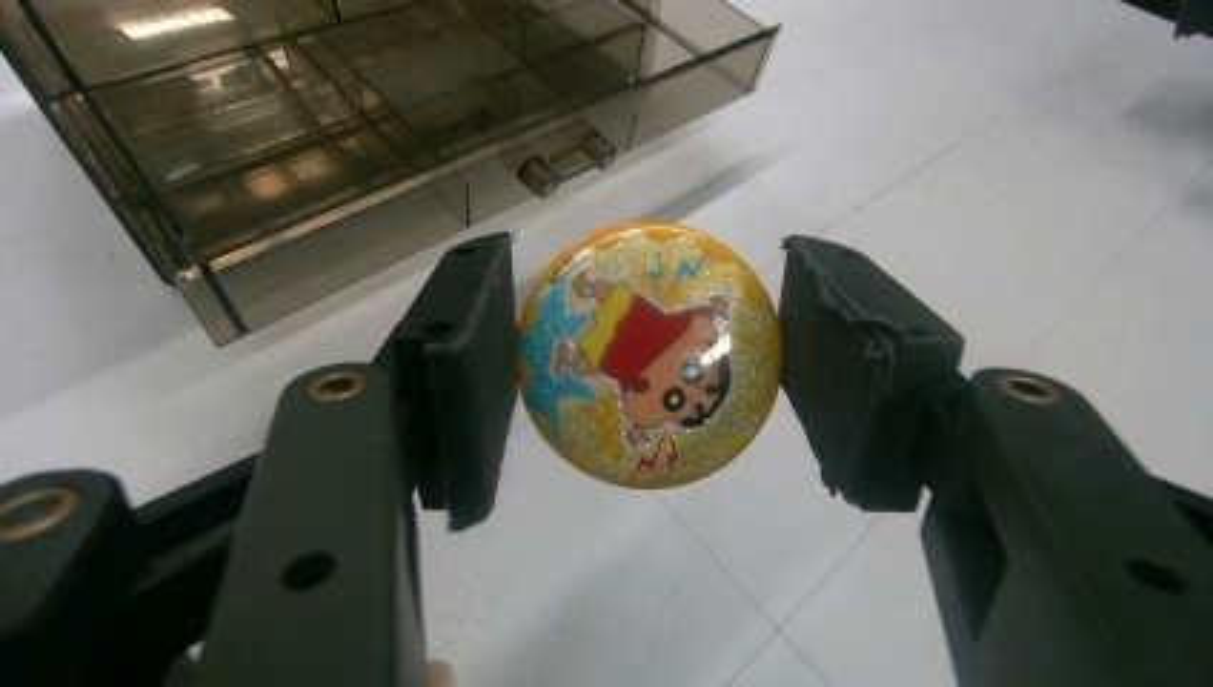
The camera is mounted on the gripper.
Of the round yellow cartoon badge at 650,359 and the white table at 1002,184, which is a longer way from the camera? The white table
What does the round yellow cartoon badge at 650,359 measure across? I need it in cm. About 4.1 centimetres
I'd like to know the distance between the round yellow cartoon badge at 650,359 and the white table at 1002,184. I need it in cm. About 29.6 centimetres
